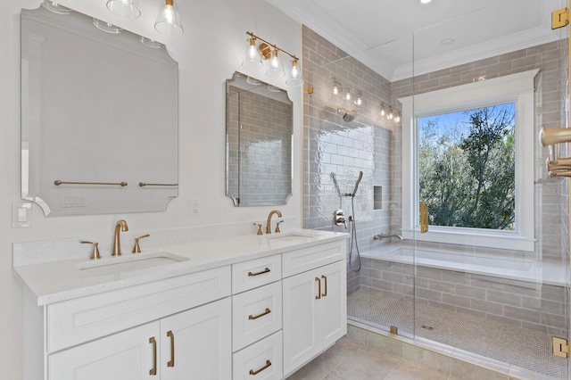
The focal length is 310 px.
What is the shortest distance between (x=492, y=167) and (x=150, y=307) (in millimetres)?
3104

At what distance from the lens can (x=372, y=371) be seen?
218 centimetres

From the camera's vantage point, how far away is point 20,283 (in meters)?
1.26

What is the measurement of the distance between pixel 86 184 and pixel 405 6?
2972 millimetres

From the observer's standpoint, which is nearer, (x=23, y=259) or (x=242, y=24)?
(x=23, y=259)

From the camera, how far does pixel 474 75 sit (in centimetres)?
312

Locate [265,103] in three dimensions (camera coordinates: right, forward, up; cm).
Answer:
(-17, 258, 73)

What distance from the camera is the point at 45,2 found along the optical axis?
1442 mm

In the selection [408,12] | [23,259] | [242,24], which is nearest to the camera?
[23,259]

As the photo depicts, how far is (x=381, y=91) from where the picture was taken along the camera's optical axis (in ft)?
11.3

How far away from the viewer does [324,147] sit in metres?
3.12

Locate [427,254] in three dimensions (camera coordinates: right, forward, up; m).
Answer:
(1.44, 3.11, -0.66)

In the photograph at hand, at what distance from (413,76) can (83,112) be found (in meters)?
3.13

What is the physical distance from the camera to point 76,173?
1.52 meters

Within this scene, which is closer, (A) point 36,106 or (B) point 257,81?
(A) point 36,106

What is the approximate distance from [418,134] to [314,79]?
1.28 metres

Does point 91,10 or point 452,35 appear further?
point 452,35

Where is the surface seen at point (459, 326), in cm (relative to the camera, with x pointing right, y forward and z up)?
(152, 268, -119)

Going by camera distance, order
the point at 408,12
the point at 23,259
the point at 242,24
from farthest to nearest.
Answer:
the point at 408,12 > the point at 242,24 > the point at 23,259

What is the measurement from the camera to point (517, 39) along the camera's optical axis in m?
2.86

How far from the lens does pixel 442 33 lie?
309 cm

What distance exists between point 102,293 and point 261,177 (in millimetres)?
1569

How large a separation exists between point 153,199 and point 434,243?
2.70 meters
